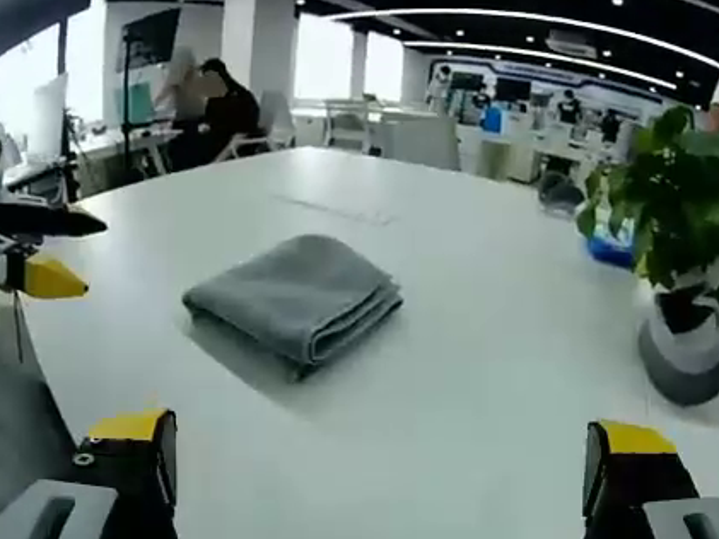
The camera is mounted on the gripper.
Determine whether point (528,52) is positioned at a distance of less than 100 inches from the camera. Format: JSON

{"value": false}

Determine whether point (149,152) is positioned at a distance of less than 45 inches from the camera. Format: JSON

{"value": false}

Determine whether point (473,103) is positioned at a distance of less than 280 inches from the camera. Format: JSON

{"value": true}

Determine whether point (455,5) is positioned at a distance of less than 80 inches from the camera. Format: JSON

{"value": false}

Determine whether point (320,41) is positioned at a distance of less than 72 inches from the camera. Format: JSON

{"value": false}

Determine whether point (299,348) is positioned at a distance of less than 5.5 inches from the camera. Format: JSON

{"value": false}

